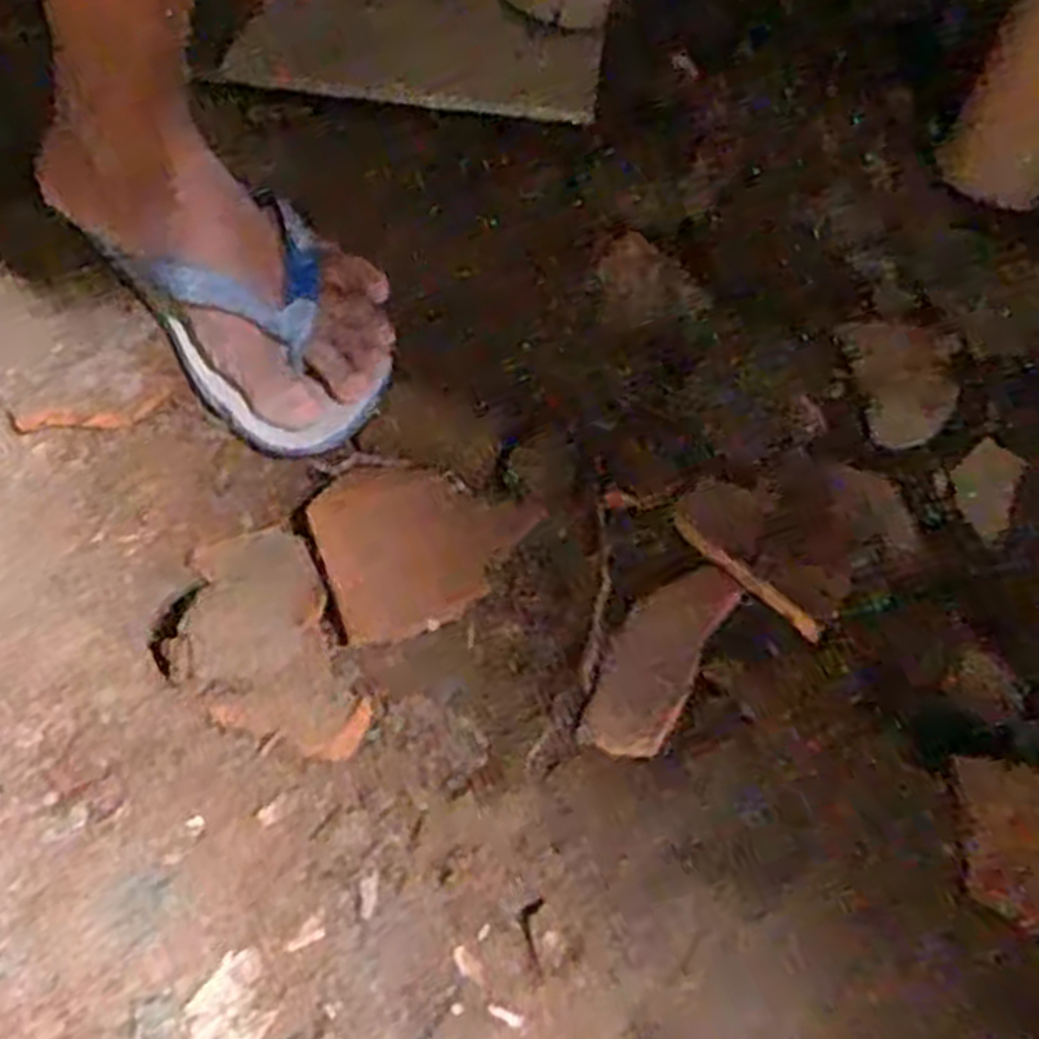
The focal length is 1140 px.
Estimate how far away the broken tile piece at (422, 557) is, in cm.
53.6
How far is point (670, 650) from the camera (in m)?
0.509
